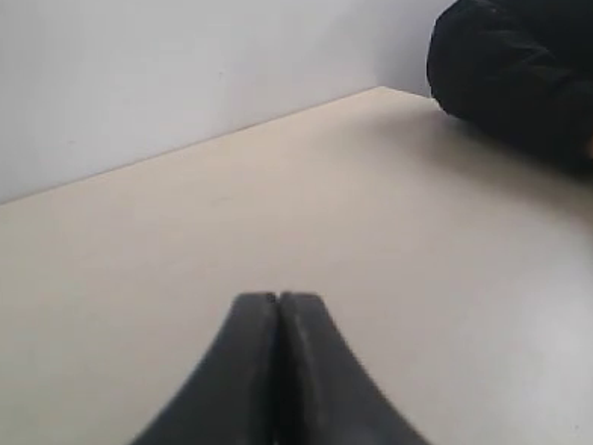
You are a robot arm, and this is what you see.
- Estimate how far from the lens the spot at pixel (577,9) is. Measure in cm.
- 84.2 cm
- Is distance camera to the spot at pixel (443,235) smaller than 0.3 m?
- No
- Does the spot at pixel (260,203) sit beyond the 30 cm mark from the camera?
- Yes
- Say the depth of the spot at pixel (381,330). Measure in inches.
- 20.9 in
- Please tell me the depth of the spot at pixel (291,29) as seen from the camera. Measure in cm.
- 92.1 cm
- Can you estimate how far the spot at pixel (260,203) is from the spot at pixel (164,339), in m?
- 0.231 m
